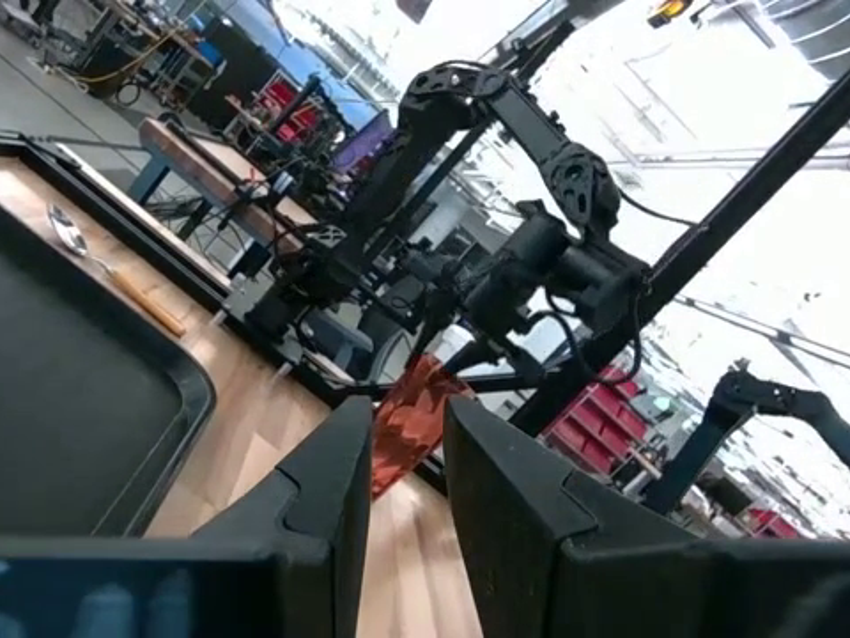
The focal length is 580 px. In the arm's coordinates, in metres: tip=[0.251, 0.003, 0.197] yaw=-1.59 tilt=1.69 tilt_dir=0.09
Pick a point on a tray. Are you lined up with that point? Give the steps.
Tray: at (0, 406)
Where the gripper would land, going straight down: below the image
Offset right in the image ≈ -0.129 m
Offset up in the image ≈ 0.229 m
Image right, in the arm's axes = (cos(yaw), sin(yaw)) = (cos(-1.59), sin(-1.59)) = (-0.019, -1.000)
Image up, in the arm's axes = (-sin(yaw), cos(yaw)) = (1.000, -0.019)
Move = offset right * image right + offset up * image up = -0.129 * (-0.019, -1.000) + 0.229 * (1.000, -0.019) = (0.231, 0.125) m
Target = tip + move = (0.251, 0.003) + (0.231, 0.125) = (0.482, 0.128) m
Length of the move = sqrt(0.231^2 + 0.125^2) = 0.263 m
Lined up (within 0.02 m)? 0.263 >= 0.02, so no
